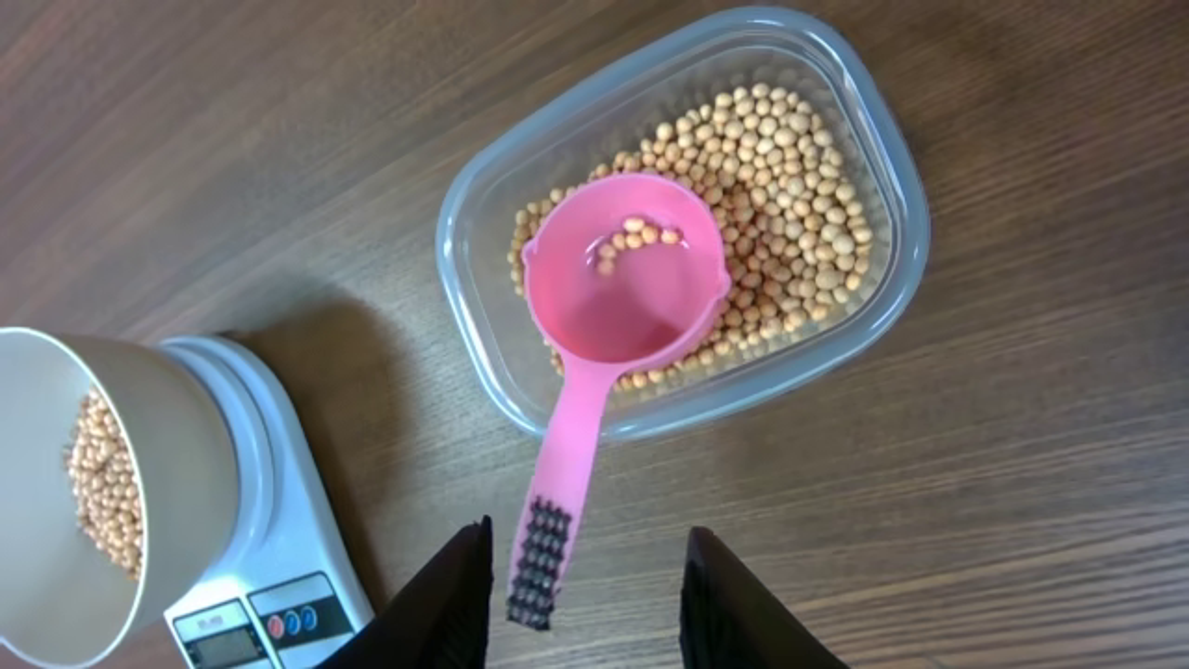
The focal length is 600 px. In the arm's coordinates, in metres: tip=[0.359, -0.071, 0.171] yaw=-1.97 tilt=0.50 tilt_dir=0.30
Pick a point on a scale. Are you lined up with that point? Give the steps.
Scale: pixel (274, 606)
Where the gripper would land: (701, 420)
Offset right in the image ≈ -0.253 m
Offset up in the image ≈ -0.141 m
Image right, in the arm's axes = (cos(yaw), sin(yaw)) = (cos(-1.97), sin(-1.97)) = (-0.389, -0.921)
Image up, in the arm's axes = (-sin(yaw), cos(yaw)) = (0.921, -0.389)
Move = offset right × image right + offset up × image up = -0.253 × (-0.389, -0.921) + (-0.141) × (0.921, -0.389) = (-0.031, 0.288) m
New position = tip + move = (0.359, -0.071) + (-0.031, 0.288) = (0.328, 0.217) m
Distance to move = √((-0.031)² + 0.288²) = 0.290 m
Lined up (within 0.02 m)? 0.290 ≥ 0.02, so no
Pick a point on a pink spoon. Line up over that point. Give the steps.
Pink spoon: pixel (621, 322)
Where the gripper would land: (701, 420)
Offset right in the image ≈ -0.037 m
Offset up in the image ≈ 0.031 m
Image right, in the arm's axes = (cos(yaw), sin(yaw)) = (cos(-1.97), sin(-1.97)) = (-0.389, -0.921)
Image up, in the arm's axes = (-sin(yaw), cos(yaw)) = (0.921, -0.389)
Move = offset right × image right + offset up × image up = -0.037 × (-0.389, -0.921) + 0.031 × (0.921, -0.389) = (0.043, 0.022) m
New position = tip + move = (0.359, -0.071) + (0.043, 0.022) = (0.402, -0.049) m
Distance to move = √(0.043² + 0.022²) = 0.048 m
Already lined up (within 0.02 m)? 0.048 ≥ 0.02, so no
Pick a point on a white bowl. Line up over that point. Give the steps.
White bowl: pixel (77, 604)
Where the gripper would land: (701, 420)
Offset right in the image ≈ -0.335 m
Offset up in the image ≈ -0.128 m
Image right, in the arm's axes = (cos(yaw), sin(yaw)) = (cos(-1.97), sin(-1.97)) = (-0.389, -0.921)
Image up, in the arm's axes = (-sin(yaw), cos(yaw)) = (0.921, -0.389)
Move = offset right × image right + offset up × image up = -0.335 × (-0.389, -0.921) + (-0.128) × (0.921, -0.389) = (0.012, 0.358) m
New position = tip + move = (0.359, -0.071) + (0.012, 0.358) = (0.371, 0.287) m
Distance to move = √(0.012² + 0.358²) = 0.358 m
Already lined up (within 0.02 m)? 0.358 ≥ 0.02, so no
